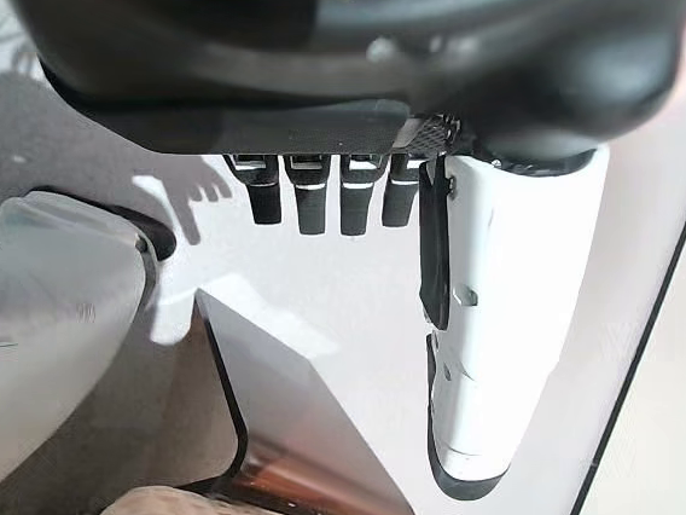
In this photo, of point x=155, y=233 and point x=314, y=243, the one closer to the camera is point x=155, y=233.
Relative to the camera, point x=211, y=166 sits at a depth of 644 mm.
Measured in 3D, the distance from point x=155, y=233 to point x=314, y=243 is 284 mm.
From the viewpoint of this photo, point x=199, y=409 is 670 mm away.
